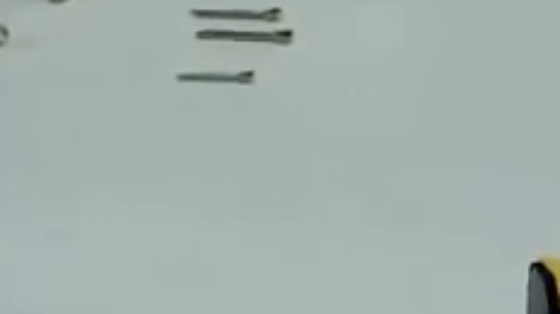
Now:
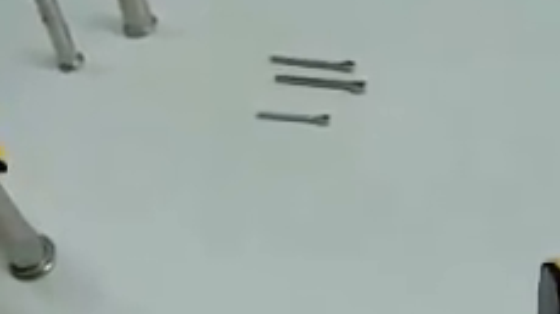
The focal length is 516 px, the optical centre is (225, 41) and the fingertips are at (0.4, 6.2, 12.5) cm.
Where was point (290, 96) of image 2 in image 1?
[214, 52]
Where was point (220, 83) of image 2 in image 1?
[143, 45]
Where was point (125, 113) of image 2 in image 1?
[48, 87]
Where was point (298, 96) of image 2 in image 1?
[221, 52]
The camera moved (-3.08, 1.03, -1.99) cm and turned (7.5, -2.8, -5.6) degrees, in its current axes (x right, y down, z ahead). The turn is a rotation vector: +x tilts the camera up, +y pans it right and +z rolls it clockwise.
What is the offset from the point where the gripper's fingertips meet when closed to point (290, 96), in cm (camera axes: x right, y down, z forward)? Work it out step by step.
Match in image 1: (214, 52)
Lens distortion: small
With the camera's turn undone = (214, 52) rotated by (-7.5, 2.8, 5.6) degrees = (235, 120)
Disparity in x = 235 - 290 = -55 px
Pixels from centre = 235 - 225 = 10 px
Depth = (focal length * move right - pixels from centre * move ahead) / disparity = (516 * (-3.08) - 10 * (-1.99)) / (-55) = (-1589.28 - (-19.9)) / (-55) = -1569.38 / (-55) = 28.5 cm
Right of the camera = (x - centre x) * depth / focal length = (290 - 225) * 28.5 / 516 = 3.6 cm
Down from the camera = (y - centre y) * depth / focal length = (96 - 41) * 28.5 / 516 = 3.0 cm
Offset = (right, down, depth) - fingertips = (3.6, 3.0, 28.5) - (0.4, 6.2, 12.5) = (3.2, -3.2, 16.0) cm
Between the fingers? no
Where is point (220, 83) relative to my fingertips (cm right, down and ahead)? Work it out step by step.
Match in image 1: (143, 45)
Lens distortion: small
With the camera's turn undone = (143, 45) rotated by (-7.5, 2.8, 5.6) degrees = (165, 106)
Disparity in x = 165 - 220 = -55 px
Pixels from centre = 165 - 225 = -60 px
Depth = (focal length * move right - pixels from centre * move ahead) / disparity = (516 * (-3.08) - (-60) * (-1.99)) / (-55) = (-1589.28 - 119.4) / (-55) = -1708.68 / (-55) = 31.1 cm
Right of the camera = (x - centre x) * depth / focal length = (220 - 225) * 31.1 / 516 = -0.3 cm
Down from the camera = (y - centre y) * depth / focal length = (83 - 41) * 31.1 / 516 = 2.5 cm
Offset = (right, down, depth) - fingertips = (-0.3, 2.5, 31.1) - (0.4, 6.2, 12.5) = (-0.7, -3.7, 18.6) cm
Between the fingers? no
